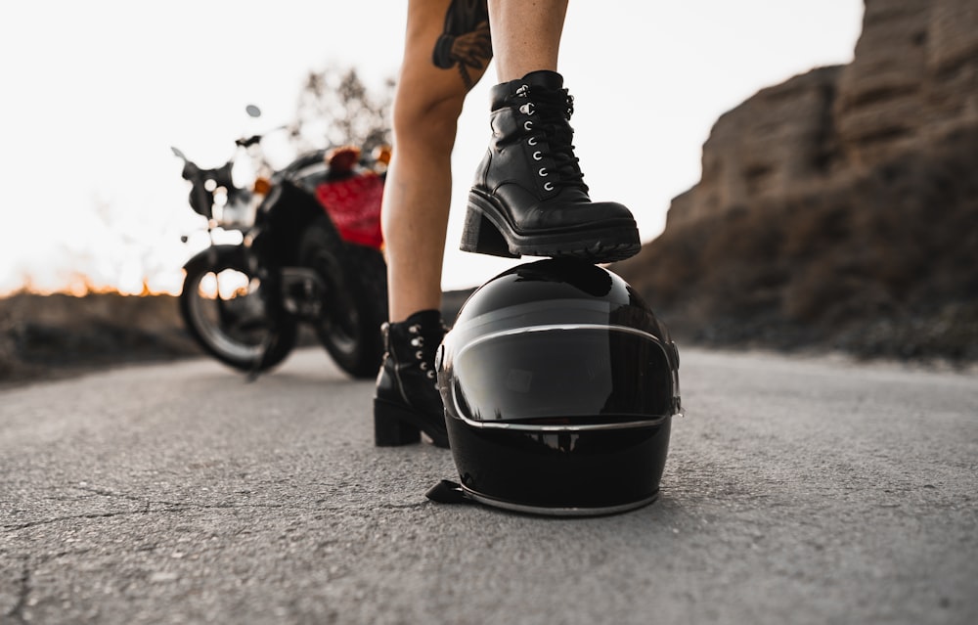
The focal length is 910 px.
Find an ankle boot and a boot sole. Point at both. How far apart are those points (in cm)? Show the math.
Ankle boot: pixel (539, 183), depth ≈ 113.7 cm
Boot sole: pixel (547, 244), depth ≈ 109.1 cm
Difference across the image ≈ 7.9 cm
Depth difference = 113.7 - 109.1 = 4.6 cm
Total distance = √(difference across the image² + depth difference²) = √(7.9² + 4.6²) = 9.1 cm
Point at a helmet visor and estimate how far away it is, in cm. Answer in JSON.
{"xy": [563, 377], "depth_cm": 102.8}
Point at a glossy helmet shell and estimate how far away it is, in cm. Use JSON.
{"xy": [559, 390], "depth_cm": 102.5}
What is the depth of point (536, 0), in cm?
117.6
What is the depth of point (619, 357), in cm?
104.1
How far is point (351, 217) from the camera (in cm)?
258.3
